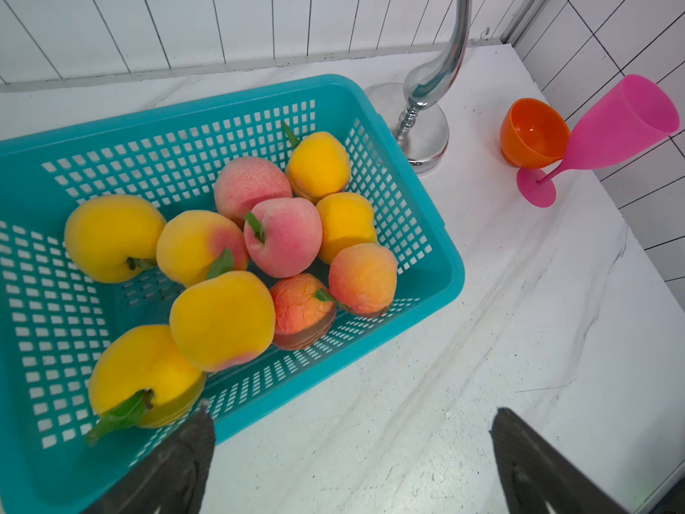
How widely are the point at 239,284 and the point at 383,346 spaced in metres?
0.186

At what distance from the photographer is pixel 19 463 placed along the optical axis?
168 mm

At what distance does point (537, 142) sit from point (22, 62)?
0.718 meters

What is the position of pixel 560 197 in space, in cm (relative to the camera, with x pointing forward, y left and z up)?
(47.6, -36.1, 9.2)

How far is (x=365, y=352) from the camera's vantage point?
0.229 meters

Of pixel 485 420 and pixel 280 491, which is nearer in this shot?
pixel 280 491

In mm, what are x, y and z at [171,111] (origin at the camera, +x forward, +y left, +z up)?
(262, 155, 123)

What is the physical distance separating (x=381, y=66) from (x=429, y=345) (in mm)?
424

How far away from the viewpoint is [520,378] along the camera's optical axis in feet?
1.178

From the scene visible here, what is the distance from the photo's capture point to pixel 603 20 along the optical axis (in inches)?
18.61

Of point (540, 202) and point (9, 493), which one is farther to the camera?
point (540, 202)

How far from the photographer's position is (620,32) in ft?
1.506

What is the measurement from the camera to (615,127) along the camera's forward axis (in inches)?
13.16

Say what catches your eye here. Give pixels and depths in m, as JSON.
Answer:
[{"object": "orange goblet", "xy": [534, 134], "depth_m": 0.475}, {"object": "turquoise basket", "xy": [433, 213], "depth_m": 0.288}, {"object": "tilted pink goblet", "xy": [616, 129], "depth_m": 0.334}]

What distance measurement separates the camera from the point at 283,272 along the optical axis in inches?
10.35

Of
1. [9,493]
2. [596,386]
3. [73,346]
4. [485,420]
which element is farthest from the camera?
[596,386]

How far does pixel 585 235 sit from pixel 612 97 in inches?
8.03

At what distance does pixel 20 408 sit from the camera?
7.00 inches
